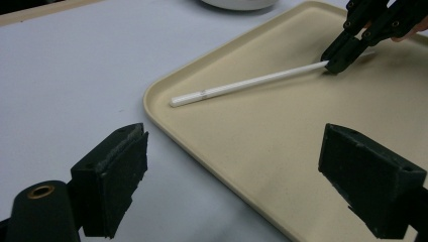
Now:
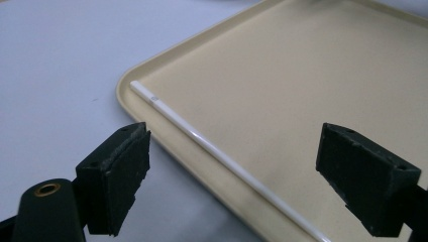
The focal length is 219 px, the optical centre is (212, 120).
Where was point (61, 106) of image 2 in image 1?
[90, 116]
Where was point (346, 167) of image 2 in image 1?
on the gripper
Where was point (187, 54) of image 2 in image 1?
[205, 68]
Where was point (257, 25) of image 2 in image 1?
[268, 42]
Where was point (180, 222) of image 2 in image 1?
[211, 224]
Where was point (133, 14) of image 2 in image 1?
[151, 31]
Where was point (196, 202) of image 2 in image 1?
[225, 205]
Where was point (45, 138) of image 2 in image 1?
[78, 146]
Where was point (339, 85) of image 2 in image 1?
[348, 96]
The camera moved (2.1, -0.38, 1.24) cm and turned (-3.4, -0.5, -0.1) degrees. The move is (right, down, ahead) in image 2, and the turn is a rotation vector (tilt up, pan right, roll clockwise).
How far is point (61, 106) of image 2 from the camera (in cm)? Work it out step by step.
Same point in image 1: (90, 116)
Lens distortion: small
With the camera's turn undone = (90, 116) rotated by (3.4, 0.5, 0.1) degrees = (92, 103)
Shift in x = 92 - 61 = 31 px
Pixels from centre = 92 - 212 = -120 px
Depth = (focal length × move right - pixels from centre × move ahead) / shift = (219 × 2.1 - (-120) × 1.24) / 31 = (459.9 - (-148.8)) / 31 = 608.7 / 31 = 19.6 cm
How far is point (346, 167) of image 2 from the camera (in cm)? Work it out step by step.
Same point in image 1: it moves with the camera, so can't triangulate
Depth ≈ 8.0 cm
